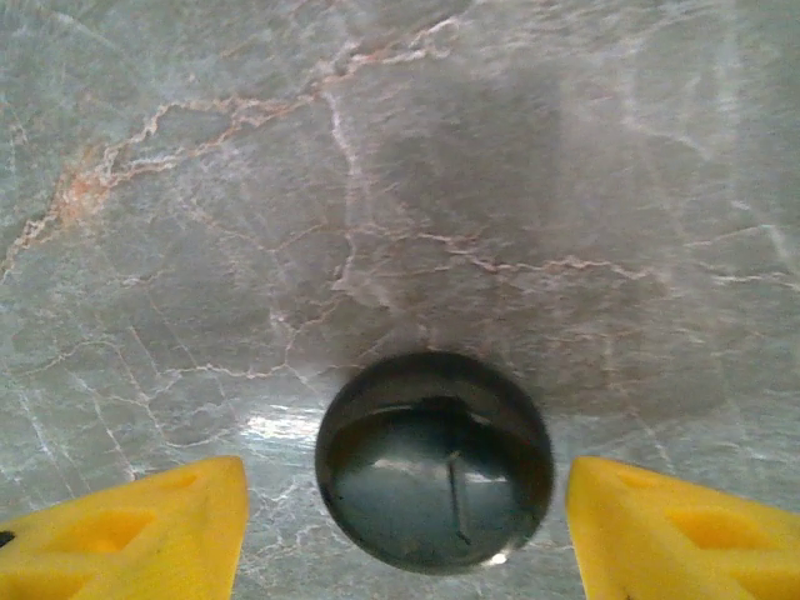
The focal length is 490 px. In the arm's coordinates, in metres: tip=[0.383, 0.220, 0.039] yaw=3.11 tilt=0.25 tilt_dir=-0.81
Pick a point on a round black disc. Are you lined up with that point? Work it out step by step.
Round black disc: at (434, 475)
Where the gripper would land: (407, 479)
Gap right in the picture ≈ 0.005 m
Gap up in the picture ≈ 0.002 m
Picture right, in the arm's axes = (cos(yaw), sin(yaw)) = (cos(3.11), sin(3.11)) = (-1.000, 0.032)
Picture up, in the arm's axes = (-sin(yaw), cos(yaw)) = (-0.032, -1.000)
Move = gap right × picture right + gap up × picture up = 0.005 × (-1.000, 0.032) + 0.002 × (-0.032, -1.000) = (-0.005, -0.002) m
New position = tip + move = (0.383, 0.220) + (-0.005, -0.002) = (0.378, 0.218) m
Length of the move = √((-0.005)² + (-0.002)²) = 0.005 m
Lined up (within 0.02 m)? 0.005 < 0.02, so yes
